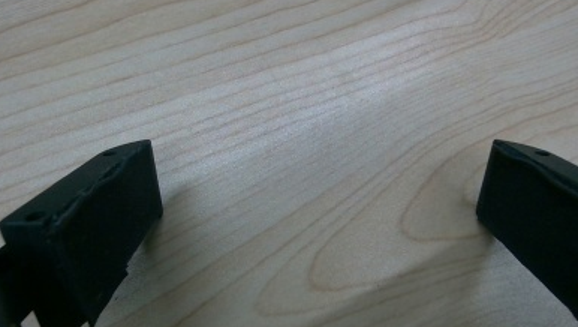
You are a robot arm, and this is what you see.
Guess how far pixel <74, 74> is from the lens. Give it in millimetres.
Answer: 121 millimetres
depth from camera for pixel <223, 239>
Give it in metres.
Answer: 0.098 metres
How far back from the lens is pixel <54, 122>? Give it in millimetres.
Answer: 113 millimetres
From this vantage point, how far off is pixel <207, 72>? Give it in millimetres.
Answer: 121 millimetres
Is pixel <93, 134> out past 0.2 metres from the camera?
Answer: No
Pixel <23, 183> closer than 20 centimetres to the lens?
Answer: Yes
